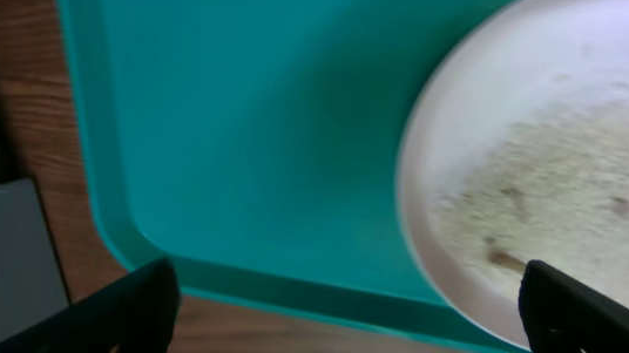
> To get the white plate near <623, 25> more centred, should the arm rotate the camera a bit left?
no
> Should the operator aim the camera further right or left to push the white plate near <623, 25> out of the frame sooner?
left
